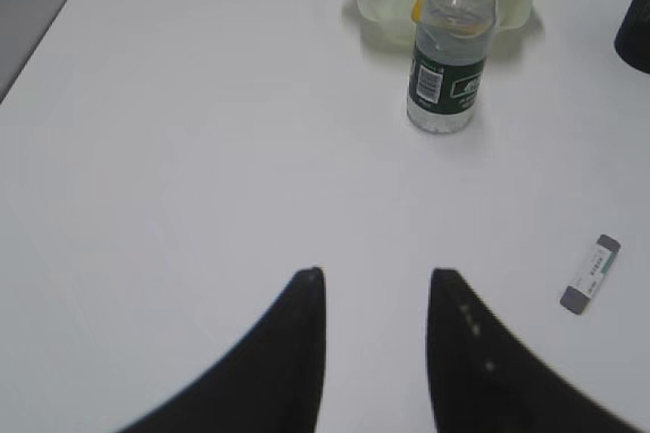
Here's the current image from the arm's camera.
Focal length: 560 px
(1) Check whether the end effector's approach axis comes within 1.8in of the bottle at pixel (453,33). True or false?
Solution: false
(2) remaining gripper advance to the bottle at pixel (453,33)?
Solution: 31.2cm
